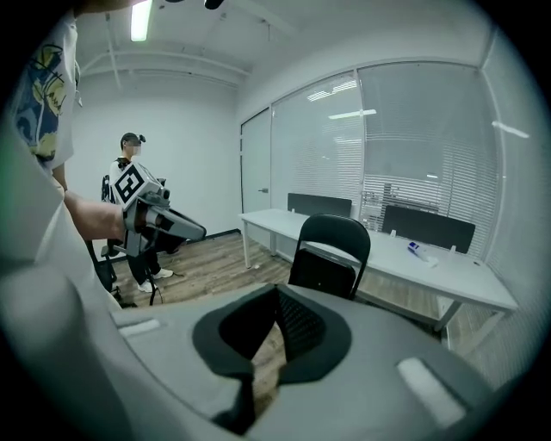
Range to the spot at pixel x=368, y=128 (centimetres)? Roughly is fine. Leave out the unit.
86
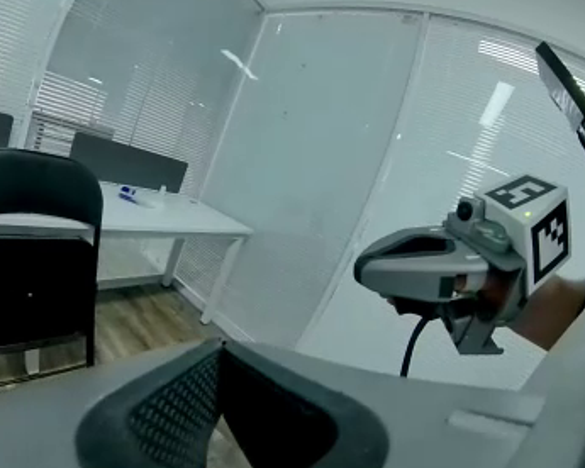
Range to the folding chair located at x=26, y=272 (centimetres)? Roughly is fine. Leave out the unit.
47
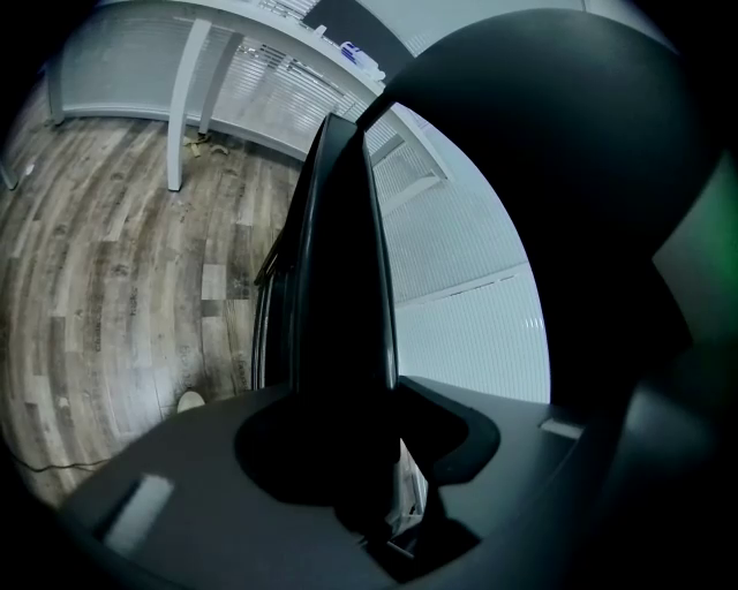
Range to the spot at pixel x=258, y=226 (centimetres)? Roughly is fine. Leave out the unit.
75
